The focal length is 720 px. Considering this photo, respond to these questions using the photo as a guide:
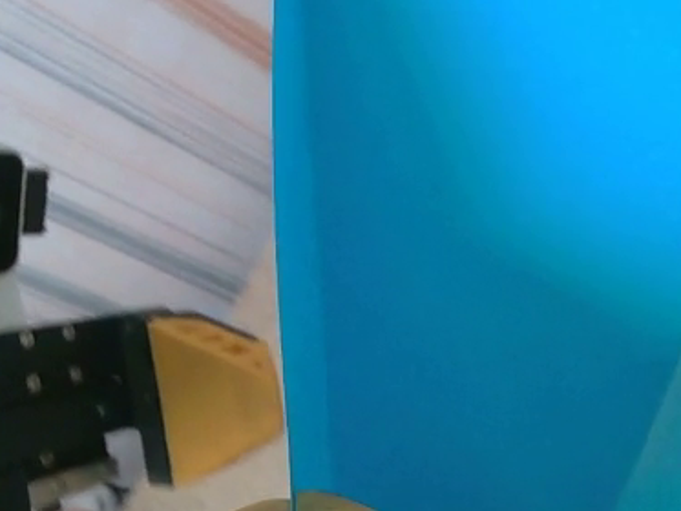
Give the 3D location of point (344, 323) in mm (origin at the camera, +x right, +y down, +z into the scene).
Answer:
(0, 11, 111)

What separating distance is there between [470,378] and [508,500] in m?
0.02

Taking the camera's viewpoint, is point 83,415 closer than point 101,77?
Yes

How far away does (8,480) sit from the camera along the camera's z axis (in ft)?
0.71

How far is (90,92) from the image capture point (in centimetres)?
62.3

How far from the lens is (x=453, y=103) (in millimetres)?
100

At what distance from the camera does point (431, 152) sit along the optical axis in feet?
0.34

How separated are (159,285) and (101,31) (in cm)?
24.1

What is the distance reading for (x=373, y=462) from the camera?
4.58 inches

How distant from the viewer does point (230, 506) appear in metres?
0.54

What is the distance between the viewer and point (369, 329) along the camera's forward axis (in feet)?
0.36

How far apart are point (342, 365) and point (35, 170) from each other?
0.16 meters

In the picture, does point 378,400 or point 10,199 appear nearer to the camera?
point 378,400

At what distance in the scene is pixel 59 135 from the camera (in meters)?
0.62

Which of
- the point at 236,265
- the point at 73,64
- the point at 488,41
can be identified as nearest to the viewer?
the point at 488,41

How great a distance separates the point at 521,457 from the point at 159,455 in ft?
0.54

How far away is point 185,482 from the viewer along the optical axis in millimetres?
241

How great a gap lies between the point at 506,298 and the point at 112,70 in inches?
23.17

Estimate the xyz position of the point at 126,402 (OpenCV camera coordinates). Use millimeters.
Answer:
(-78, 53, 255)

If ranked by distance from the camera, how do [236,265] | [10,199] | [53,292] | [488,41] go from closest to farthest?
[488,41] → [10,199] → [53,292] → [236,265]

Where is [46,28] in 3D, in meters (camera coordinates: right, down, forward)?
(-0.249, -0.192, 0.594)

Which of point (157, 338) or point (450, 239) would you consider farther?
point (157, 338)

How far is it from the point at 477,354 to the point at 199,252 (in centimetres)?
61.5
